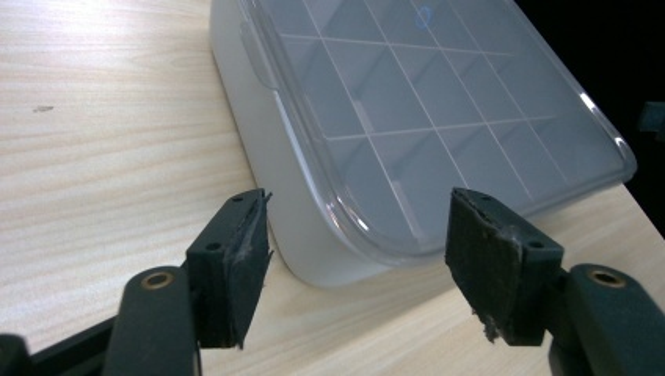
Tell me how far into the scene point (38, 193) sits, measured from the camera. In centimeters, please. 17 cm
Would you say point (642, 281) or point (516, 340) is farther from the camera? point (642, 281)
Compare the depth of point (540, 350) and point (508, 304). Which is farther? point (540, 350)
